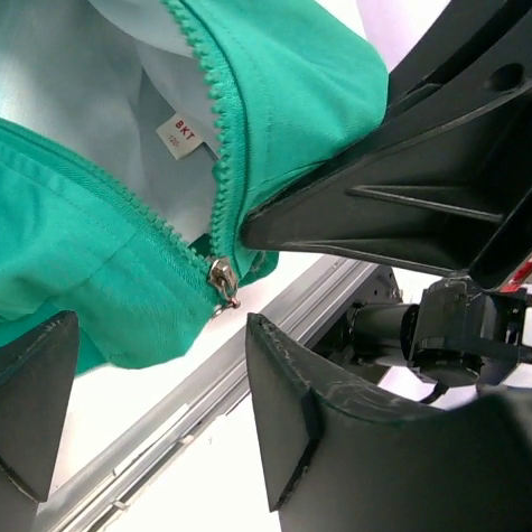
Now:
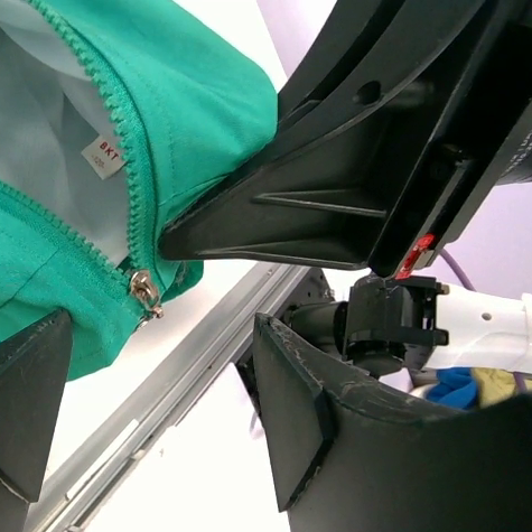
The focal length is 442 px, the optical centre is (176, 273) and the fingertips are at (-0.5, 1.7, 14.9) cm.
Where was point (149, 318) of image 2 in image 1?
[224, 307]
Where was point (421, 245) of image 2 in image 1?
out of view
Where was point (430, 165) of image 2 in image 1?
out of view
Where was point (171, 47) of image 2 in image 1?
[270, 21]
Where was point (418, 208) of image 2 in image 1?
out of view
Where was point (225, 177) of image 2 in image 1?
[321, 164]
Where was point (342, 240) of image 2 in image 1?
[440, 242]
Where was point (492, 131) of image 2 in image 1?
out of view
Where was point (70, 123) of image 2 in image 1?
[146, 99]
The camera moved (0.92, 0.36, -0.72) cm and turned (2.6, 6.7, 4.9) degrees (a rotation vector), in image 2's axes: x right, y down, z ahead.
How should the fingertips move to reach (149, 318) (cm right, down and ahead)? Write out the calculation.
Same point in image 1: (224, 307)
Lens distortion: small
Corrected for the turn = (224, 307) rotated by (-2.6, -6.7, -4.9) degrees = (176, 325)
Disparity in x = 176 − 149 = 27 px
Pixels from centre = 176 − 176 = 0 px
Depth = (focal length × move right − pixels from centre × move ahead) ÷ disparity = (442 × 0.92 − 0 × (-0.72)) ÷ 27 = (406.64 − 0) ÷ 27 = 406.64 ÷ 27 = 15.1 cm
Right of the camera = (x − centre x) × depth ÷ focal length = (149 − 176) × 15.1 ÷ 442 = -0.9 cm
Down from the camera = (y − centre y) × depth ÷ focal length = (318 − 273) × 15.1 ÷ 442 = 1.5 cm
Offset = (right, down, depth) − fingertips = (-0.9, 1.5, 15.1) − (-0.5, 1.7, 14.9) = (-0.4, -0.2, 0.2) cm
Between the fingers? yes
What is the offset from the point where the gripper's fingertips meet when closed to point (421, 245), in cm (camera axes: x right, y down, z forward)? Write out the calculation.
Same point in image 1: out of view, so can't triangulate
Estimated depth ≈ 15.8 cm
Right of the camera = (x − centre x) × depth ÷ focal length = (421 − 176) × 15.8 ÷ 442 = 8.8 cm
Down from the camera = (y − centre y) × depth ÷ focal length = (245 − 273) × 15.8 ÷ 442 = -1.0 cm
Offset = (right, down, depth) − fingertips = (8.8, -1.0, 15.8) − (-0.5, 1.7, 14.9) = (9.3, -2.7, 0.9) cm
Between the fingers? no
